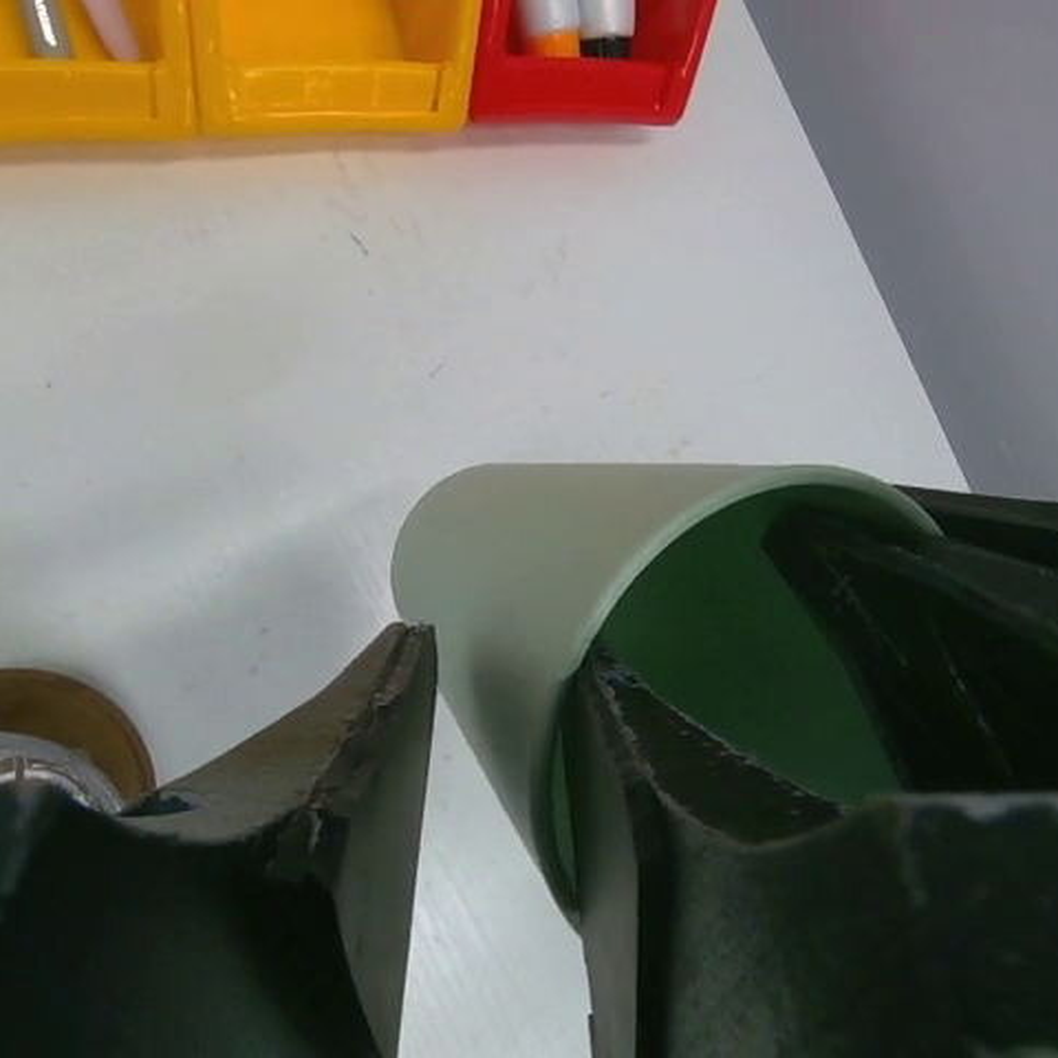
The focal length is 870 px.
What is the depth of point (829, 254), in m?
0.507
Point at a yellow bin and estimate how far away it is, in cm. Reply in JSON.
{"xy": [283, 65], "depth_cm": 35.2}
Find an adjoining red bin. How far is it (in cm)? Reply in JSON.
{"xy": [640, 89], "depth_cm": 42.4}
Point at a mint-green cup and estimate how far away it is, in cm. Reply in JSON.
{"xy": [527, 560], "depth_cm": 15.5}
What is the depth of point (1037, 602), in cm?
11.9
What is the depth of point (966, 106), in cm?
47.6
